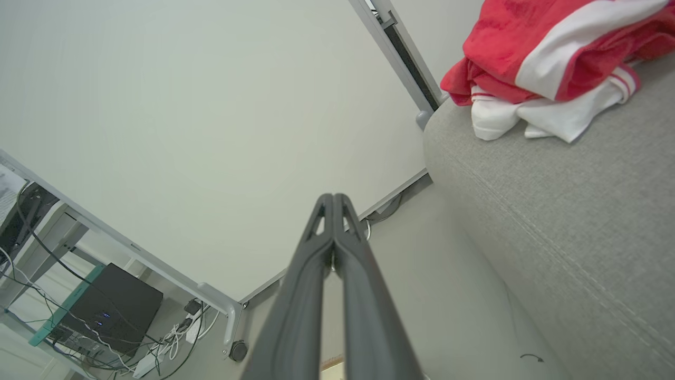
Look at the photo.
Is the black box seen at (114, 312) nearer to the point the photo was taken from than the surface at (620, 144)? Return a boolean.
false
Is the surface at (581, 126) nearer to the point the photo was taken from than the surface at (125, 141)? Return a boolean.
true
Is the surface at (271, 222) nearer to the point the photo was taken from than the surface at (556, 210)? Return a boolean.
false
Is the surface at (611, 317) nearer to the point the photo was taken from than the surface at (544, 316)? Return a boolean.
true
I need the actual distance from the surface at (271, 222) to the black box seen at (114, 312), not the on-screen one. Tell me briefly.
66.0 inches or so.
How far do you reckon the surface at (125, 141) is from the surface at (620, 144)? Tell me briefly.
roughly 37.1 inches
